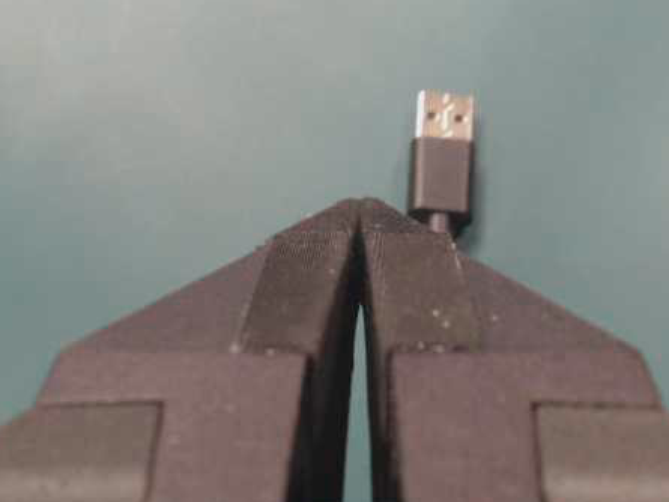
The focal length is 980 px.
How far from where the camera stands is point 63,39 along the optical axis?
212 mm

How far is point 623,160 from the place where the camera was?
195 millimetres

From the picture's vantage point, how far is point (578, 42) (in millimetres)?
208

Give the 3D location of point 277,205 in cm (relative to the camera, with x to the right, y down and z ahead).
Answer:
(-1.1, -0.9, 19.2)

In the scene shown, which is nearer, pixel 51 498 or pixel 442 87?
pixel 51 498

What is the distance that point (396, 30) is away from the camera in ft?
0.692

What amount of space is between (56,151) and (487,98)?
0.292 ft

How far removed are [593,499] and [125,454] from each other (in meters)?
0.033

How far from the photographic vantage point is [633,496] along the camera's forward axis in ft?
0.221

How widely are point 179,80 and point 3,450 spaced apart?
0.472ft

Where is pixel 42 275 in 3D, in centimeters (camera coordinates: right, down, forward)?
(-5.5, 0.5, 18.6)

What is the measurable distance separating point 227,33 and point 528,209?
7.6cm

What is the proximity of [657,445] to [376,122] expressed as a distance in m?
0.136

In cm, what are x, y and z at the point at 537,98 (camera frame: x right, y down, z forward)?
(4.2, -3.2, 20.2)

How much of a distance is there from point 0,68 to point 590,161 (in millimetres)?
125

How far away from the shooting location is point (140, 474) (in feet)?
0.228

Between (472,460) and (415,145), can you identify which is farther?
(415,145)

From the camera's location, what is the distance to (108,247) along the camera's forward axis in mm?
189

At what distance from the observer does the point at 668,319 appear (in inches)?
7.04

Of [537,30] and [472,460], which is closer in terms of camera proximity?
[472,460]

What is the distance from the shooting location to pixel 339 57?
0.208 meters
